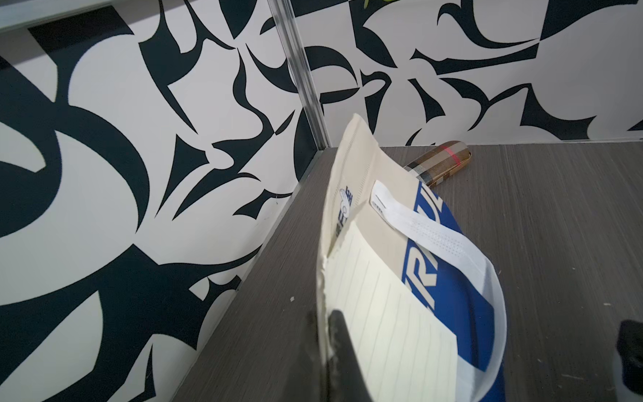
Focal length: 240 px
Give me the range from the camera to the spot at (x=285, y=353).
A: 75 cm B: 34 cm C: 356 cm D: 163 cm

B

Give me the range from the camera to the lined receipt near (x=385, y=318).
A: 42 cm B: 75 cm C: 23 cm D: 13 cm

D

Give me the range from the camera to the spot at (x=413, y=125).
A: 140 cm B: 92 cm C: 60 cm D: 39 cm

C

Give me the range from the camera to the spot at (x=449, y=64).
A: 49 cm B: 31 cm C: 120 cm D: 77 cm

A

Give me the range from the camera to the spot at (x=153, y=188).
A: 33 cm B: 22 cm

A

